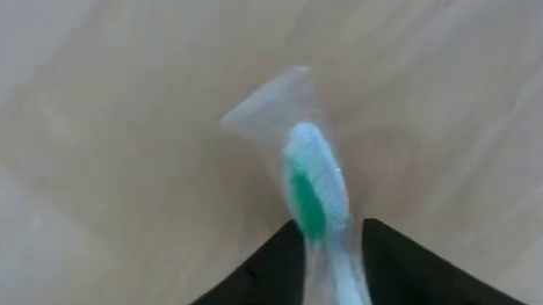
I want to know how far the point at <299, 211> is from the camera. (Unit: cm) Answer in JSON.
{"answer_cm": 10.6}
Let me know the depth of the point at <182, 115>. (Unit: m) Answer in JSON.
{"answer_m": 0.105}
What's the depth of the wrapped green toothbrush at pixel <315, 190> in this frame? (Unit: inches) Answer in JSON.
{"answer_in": 4.1}
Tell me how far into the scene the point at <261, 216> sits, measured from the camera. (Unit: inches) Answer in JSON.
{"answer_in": 4.4}
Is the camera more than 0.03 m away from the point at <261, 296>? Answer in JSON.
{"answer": true}
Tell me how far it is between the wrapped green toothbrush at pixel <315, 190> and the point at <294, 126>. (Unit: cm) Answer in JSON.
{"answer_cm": 1.9}
